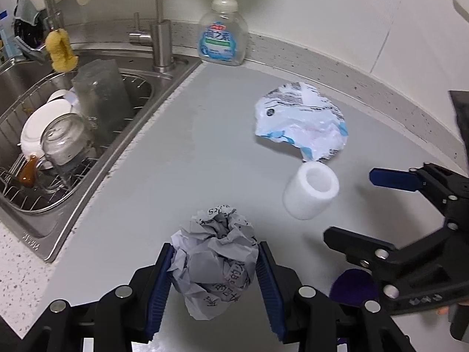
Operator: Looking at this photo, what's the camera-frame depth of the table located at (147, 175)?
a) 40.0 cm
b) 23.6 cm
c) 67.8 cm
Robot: b) 23.6 cm
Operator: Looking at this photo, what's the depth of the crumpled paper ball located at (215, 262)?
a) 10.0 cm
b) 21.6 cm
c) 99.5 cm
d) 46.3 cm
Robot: a) 10.0 cm
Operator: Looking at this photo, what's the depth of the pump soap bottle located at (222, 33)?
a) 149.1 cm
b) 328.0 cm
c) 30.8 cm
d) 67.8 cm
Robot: c) 30.8 cm
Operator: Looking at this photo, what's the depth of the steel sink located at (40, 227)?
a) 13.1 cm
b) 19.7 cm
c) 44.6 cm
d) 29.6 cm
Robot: b) 19.7 cm
